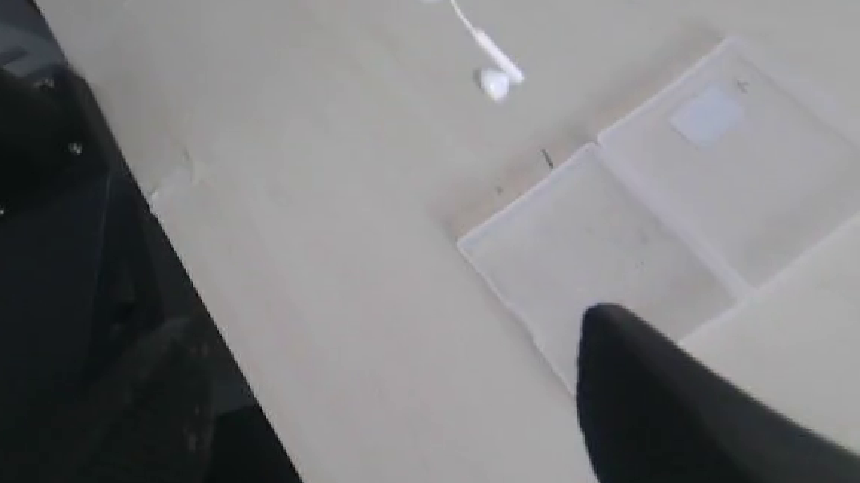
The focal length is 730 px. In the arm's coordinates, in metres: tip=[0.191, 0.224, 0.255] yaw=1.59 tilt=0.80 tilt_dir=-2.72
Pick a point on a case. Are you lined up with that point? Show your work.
Case: at (609, 248)
Spot straight below the gripper: (583, 421)
Error right in the picture ≈ 0.021 m
Error up in the picture ≈ 0.086 m
Picture right, in the arm's axes = (cos(yaw), sin(yaw)) = (cos(1.59), sin(1.59)) = (-0.019, 1.000)
Picture up, in the arm's axes = (-sin(yaw), cos(yaw)) = (-1.000, -0.019)
Move = error right × picture right + error up × picture up = 0.021 × (-0.019, 1.000) + 0.086 × (-1.000, -0.019) = (-0.086, 0.019) m
New position = tip + move = (0.191, 0.224) + (-0.086, 0.019) = (0.105, 0.243) m
Length of the move = √((-0.086)² + 0.019²) = 0.088 m
Lined up (within 0.02 m)? 0.088 ≥ 0.02, so no
